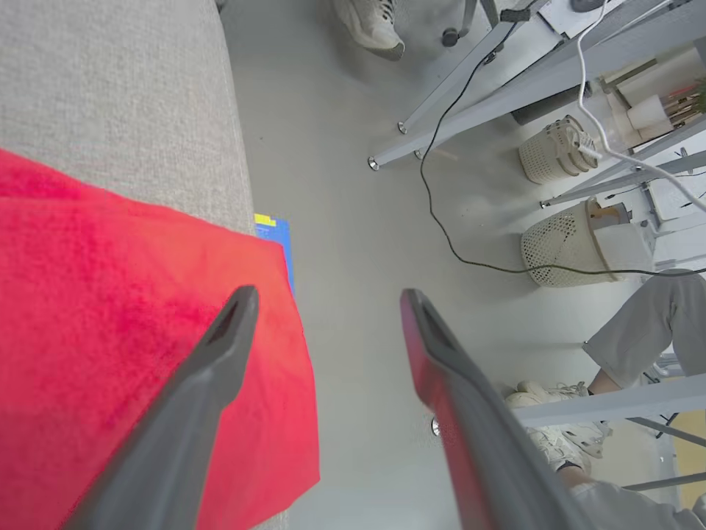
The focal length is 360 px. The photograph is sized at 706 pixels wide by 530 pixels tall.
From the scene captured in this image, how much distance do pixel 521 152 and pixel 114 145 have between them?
187.2cm

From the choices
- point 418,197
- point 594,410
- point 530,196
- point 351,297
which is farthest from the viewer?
point 530,196

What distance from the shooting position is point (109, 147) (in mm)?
177

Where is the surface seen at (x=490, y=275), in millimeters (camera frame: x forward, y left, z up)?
(1343, -486, -38)

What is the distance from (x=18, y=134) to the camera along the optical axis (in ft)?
0.478

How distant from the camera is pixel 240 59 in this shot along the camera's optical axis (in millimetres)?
890

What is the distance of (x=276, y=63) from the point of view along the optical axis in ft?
3.246

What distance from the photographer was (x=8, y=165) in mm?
133

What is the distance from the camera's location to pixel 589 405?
540mm

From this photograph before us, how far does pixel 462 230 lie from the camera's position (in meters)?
1.322

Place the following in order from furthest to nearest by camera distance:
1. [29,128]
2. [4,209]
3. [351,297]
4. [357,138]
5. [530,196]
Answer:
[530,196]
[357,138]
[351,297]
[29,128]
[4,209]

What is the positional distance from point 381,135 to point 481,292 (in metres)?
0.612

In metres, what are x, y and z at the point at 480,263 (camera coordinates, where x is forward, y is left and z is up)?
(1.324, -0.446, 0.007)

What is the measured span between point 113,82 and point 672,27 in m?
0.802

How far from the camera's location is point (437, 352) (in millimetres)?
85

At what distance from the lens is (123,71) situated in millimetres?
196

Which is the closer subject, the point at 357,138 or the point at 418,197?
the point at 357,138

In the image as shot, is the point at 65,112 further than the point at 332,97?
No

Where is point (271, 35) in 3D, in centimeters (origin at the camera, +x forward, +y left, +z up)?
(100.4, 23.4, 65.9)

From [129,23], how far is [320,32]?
112.3 centimetres

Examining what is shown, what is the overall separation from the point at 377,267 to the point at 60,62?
84.7cm

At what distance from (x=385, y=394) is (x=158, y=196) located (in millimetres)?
711
